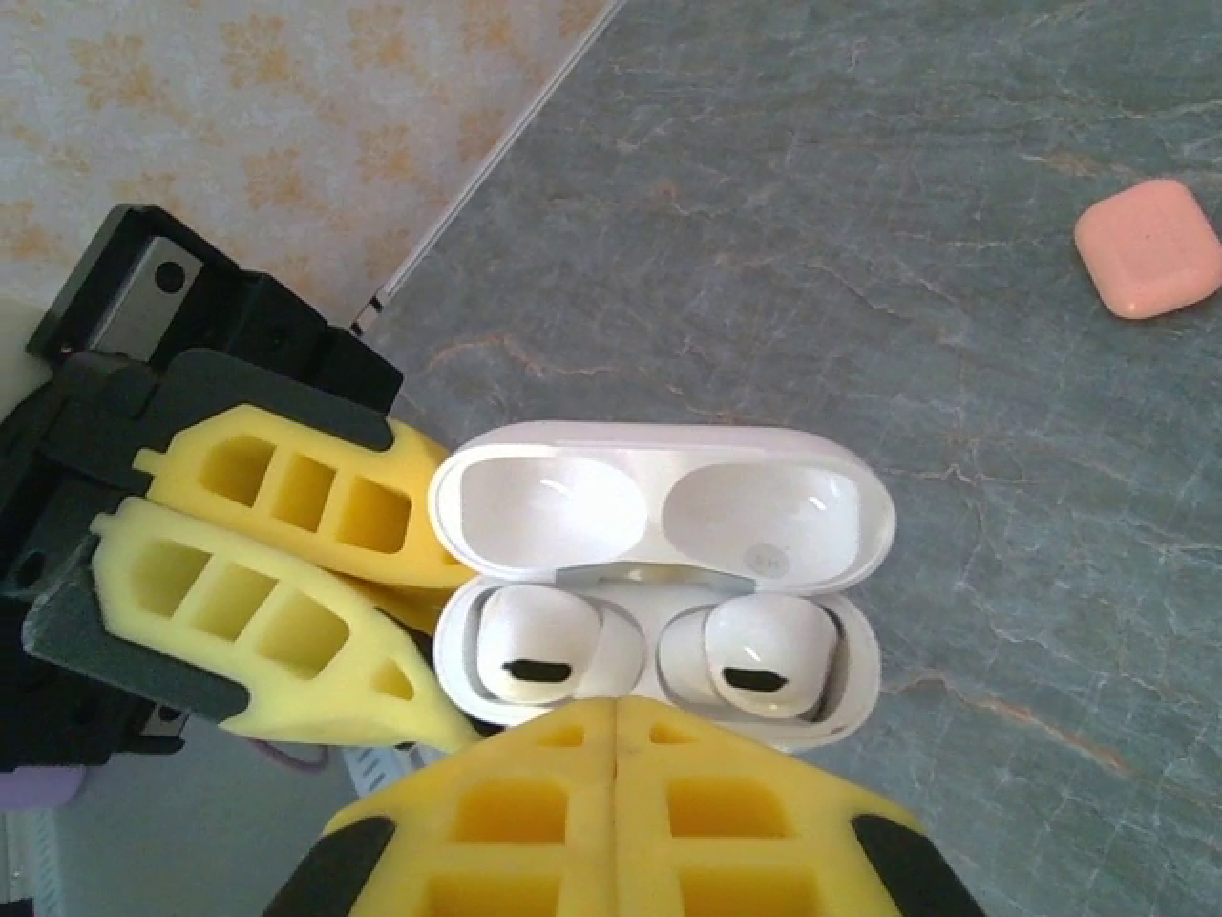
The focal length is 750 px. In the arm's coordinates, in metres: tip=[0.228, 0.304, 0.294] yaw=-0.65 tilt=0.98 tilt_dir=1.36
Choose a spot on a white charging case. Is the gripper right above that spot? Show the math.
White charging case: at (659, 503)
Going straight down, the gripper lands at: (976, 753)
Gap right in the image ≈ 0.009 m, ignoring height (the point only appears left of the landing spot because of the viewpoint)
Gap up in the image ≈ 0.027 m
Image right, in the arm's axes = (cos(yaw), sin(yaw)) = (cos(-0.65), sin(-0.65)) = (0.796, -0.605)
Image up, in the arm's axes = (-sin(yaw), cos(yaw)) = (0.605, 0.796)
Move = gap right × image right + gap up × image up = 0.009 × (0.796, -0.605) + 0.027 × (0.605, 0.796) = (0.023, 0.016) m
New position = tip + move = (0.228, 0.304) + (0.023, 0.016) = (0.251, 0.320) m
Length of the move = √(0.023² + 0.016²) = 0.028 m
Lined up (within 0.02 m)? 0.028 ≥ 0.02, so no
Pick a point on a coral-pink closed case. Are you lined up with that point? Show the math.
Coral-pink closed case: at (1148, 249)
Going straight down, the gripper lands at: (976, 753)
Gap right in the image ≈ 0.106 m
Gap up in the image ≈ 0.197 m
Image right, in the arm's axes = (cos(yaw), sin(yaw)) = (cos(-0.65), sin(-0.65)) = (0.796, -0.605)
Image up, in the arm's axes = (-sin(yaw), cos(yaw)) = (0.605, 0.796)
Move = gap right × image right + gap up × image up = 0.106 × (0.796, -0.605) + 0.197 × (0.605, 0.796) = (0.204, 0.093) m
New position = tip + move = (0.228, 0.304) + (0.204, 0.093) = (0.432, 0.397) m
Length of the move = √(0.204² + 0.093²) = 0.224 m
Lined up (within 0.02 m)? 0.224 ≥ 0.02, so no
